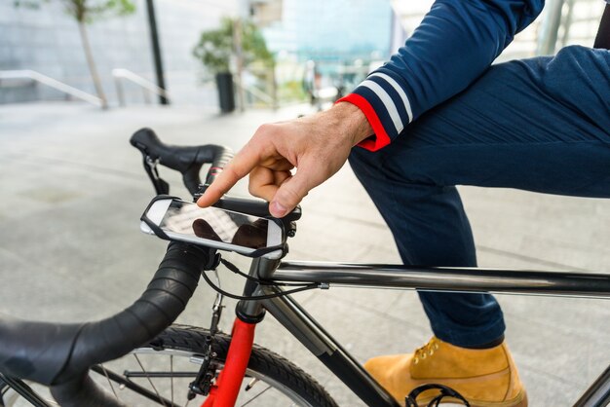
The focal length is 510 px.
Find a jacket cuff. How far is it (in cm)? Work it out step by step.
Pixel: (372, 121)
Endpoints: (353, 93), (382, 147)
Size in pixels = √((382 - 353)² + (147 - 93)²) = 61 px
Real size ≈ 6.6 cm
Distance = focal length · real size / size in pixels = 510 · 6.6 / 61 = 55.2 cm
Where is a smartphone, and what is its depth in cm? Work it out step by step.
Pixel: (213, 227)
Endpoints: (144, 212), (283, 240)
Size in pixels = √((283 - 144)² + (240 - 212)²) = 142 px
Real size ≈ 13.4 cm
Distance = focal length · real size / size in pixels = 510 · 13.4 / 142 = 48.1 cm
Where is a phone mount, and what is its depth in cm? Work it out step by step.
Pixel: (166, 238)
Endpoints: (142, 214), (286, 249)
Size in pixels = √((286 - 142)² + (249 - 214)²) = 148 px
Real size ≈ 13.4 cm
Distance = focal length · real size / size in pixels = 510 · 13.4 / 148 = 46.2 cm
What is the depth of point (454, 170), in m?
0.61
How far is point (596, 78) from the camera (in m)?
0.53
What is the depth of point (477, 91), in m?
0.59
